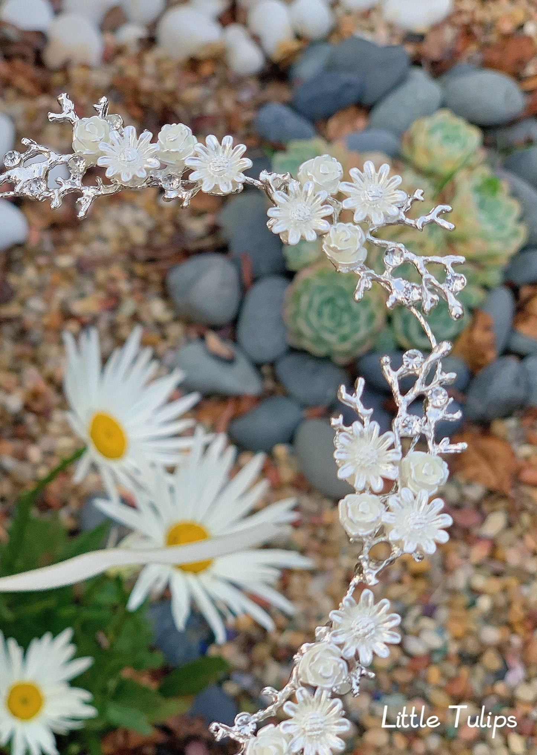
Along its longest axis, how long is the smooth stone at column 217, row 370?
~7 centimeters
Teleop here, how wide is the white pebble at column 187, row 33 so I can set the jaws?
~4 centimeters
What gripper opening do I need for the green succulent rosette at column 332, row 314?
~7 centimeters
